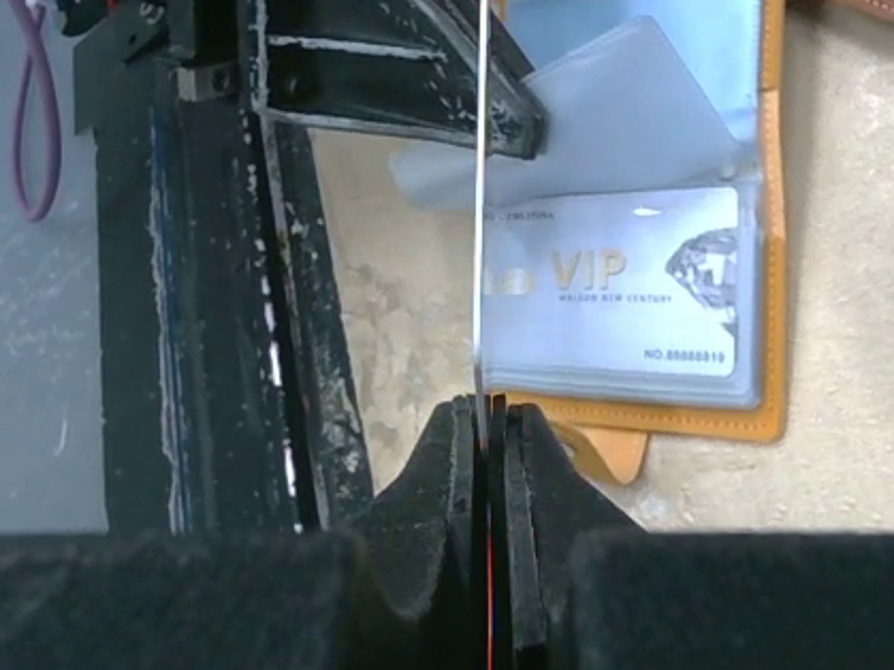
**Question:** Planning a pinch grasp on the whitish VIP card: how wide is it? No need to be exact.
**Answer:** 5 centimetres

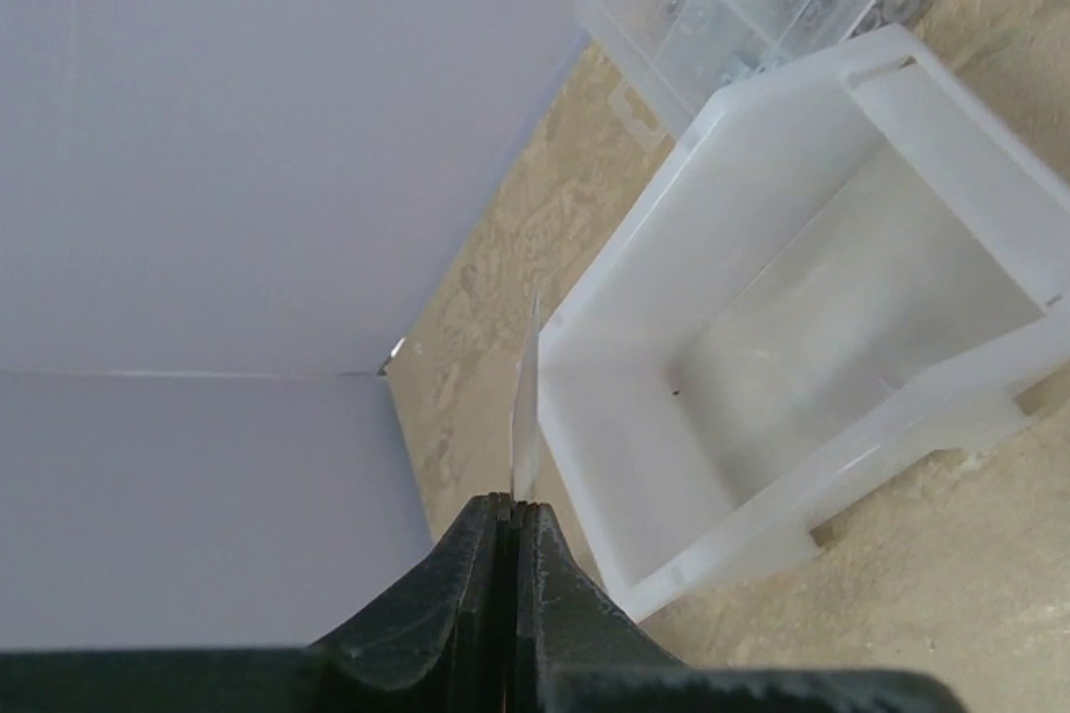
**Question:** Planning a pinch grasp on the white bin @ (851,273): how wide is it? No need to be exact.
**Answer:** 18 centimetres

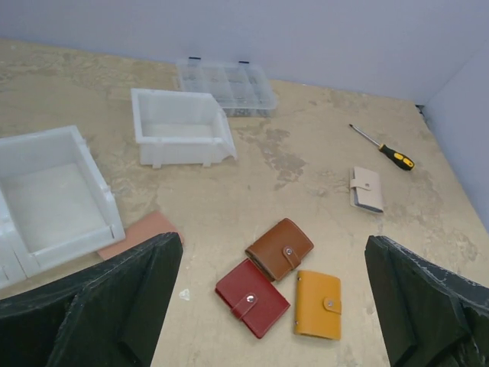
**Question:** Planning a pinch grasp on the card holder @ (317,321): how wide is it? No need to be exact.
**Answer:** 8 centimetres

